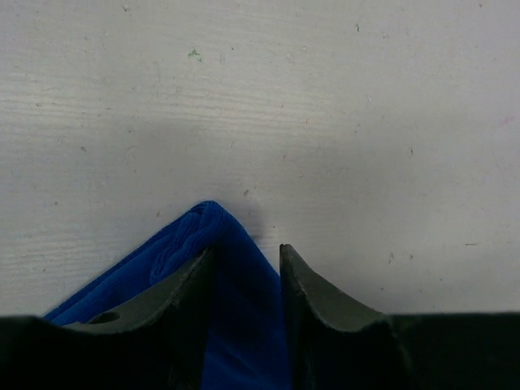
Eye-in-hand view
### Work out how far left or right the blue cloth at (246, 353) is from the claw.
0.2 cm left.

